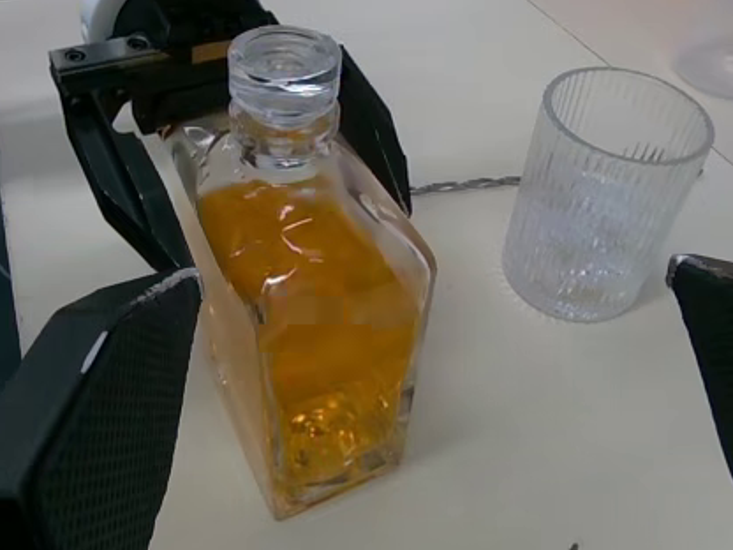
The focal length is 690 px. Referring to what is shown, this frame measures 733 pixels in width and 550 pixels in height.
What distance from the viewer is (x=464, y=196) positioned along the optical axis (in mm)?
369

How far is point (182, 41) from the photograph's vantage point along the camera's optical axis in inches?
8.17

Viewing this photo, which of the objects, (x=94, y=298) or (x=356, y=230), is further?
(x=356, y=230)

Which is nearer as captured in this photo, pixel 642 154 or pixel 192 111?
pixel 192 111

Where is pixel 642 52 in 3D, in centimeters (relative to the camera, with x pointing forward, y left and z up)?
(49.4, -20.2, 16.4)

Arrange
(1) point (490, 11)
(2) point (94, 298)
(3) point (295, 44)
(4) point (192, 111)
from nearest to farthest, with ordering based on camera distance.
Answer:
(2) point (94, 298)
(3) point (295, 44)
(4) point (192, 111)
(1) point (490, 11)

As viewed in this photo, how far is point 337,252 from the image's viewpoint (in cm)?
17.8

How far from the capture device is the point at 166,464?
0.292 feet

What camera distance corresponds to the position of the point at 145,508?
0.081 meters

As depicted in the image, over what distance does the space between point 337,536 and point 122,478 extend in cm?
18.5

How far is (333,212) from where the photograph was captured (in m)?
0.180

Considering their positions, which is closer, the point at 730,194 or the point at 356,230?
the point at 356,230

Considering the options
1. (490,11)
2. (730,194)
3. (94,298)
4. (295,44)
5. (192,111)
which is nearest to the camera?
(94,298)

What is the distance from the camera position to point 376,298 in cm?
18.4

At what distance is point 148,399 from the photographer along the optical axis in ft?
0.268

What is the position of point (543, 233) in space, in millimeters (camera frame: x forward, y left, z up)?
(296, -76, 18)

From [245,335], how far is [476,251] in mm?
182

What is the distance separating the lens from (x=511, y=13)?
20.43 inches

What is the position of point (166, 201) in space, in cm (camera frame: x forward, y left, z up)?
(19.4, 5.6, 2.1)

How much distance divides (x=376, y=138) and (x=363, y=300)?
0.074 m

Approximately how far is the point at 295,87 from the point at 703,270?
0.099m

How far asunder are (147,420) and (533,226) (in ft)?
0.798

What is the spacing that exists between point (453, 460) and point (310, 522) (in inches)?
2.30
